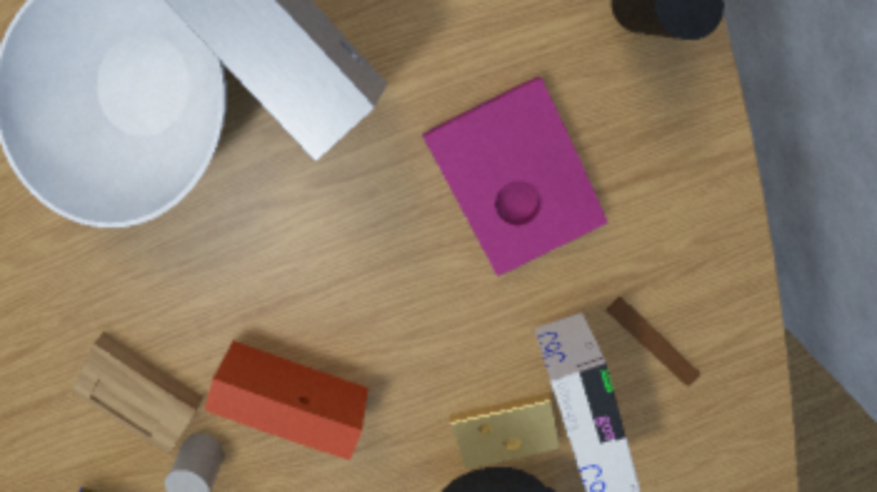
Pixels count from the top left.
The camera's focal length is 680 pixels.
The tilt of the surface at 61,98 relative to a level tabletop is 50 deg.
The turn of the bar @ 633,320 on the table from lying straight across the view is 42 deg.
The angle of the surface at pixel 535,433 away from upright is 90 deg.
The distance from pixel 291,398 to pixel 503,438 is 135 mm.
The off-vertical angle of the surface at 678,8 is 90 deg.
